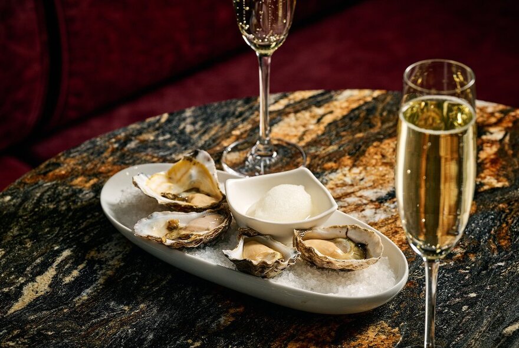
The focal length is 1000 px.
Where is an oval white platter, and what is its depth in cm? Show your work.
Position in the image: (237, 276)
Edges: (103, 208), (388, 300)
Span in the image = √((388 - 103)² + (300 - 208)²) = 299 px
Physical span ≈ 25.5 cm
Distance = focal length · physical span / span in the image = 1000 · 25.5 / 299 = 85.3 cm
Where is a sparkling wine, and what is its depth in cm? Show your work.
Position in the image: (435, 171)
Edges: (432, 258), (437, 95)
Span in the image = √((437 - 432)² + (258 - 95)²) = 163 px
Physical span ≈ 11.8 cm
Distance = focal length · physical span / span in the image = 1000 · 11.8 / 163 = 72.4 cm
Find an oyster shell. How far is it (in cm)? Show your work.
Position in the image: (184, 226)
Edges: (134, 231), (230, 223)
Span in the image = √((230 - 134)² + (231 - 223)²) = 96 px
Physical span ≈ 8.5 cm
Distance = focal length · physical span / span in the image = 1000 · 8.5 / 96 = 88.5 cm
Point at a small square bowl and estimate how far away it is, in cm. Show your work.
Position in the image: (265, 183)
Edges: (227, 199), (336, 204)
Span in the image = √((336 - 227)² + (204 - 199)²) = 109 px
Physical span ≈ 9.9 cm
Distance = focal length · physical span / span in the image = 1000 · 9.9 / 109 = 90.8 cm
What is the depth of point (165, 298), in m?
0.859
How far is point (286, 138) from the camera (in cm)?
112.6
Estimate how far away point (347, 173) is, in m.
1.035
